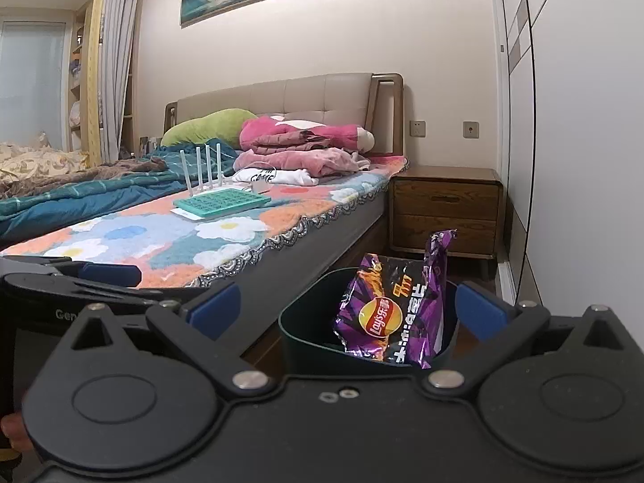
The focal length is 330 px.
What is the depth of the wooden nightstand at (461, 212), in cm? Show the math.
Real size ≈ 48.4 cm
Edge pixels: (389, 207), (502, 215)
Size in pixels = √((502 − 389)² + (215 − 207)²) = 113 px
Depth = focal length × real size ÷ size in pixels = 330 × 48.4 ÷ 113 = 141.3 cm
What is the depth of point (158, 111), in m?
2.223
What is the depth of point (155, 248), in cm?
52.4
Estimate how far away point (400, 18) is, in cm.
154.3
